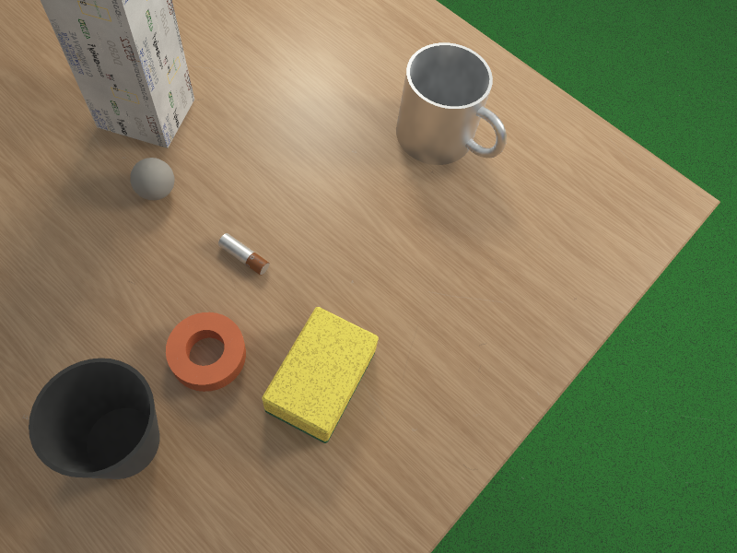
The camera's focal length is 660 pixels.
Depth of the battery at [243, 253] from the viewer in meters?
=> Looking through the camera, the battery at [243, 253] is about 0.603 m away.
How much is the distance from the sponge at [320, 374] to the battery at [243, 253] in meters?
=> The sponge at [320, 374] and the battery at [243, 253] are 0.143 m apart.
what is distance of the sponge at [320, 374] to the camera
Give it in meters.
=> From the lens, the sponge at [320, 374] is about 0.533 m away.
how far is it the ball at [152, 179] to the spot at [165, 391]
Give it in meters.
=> The distance from the ball at [152, 179] to the spot at [165, 391] is 0.194 m.
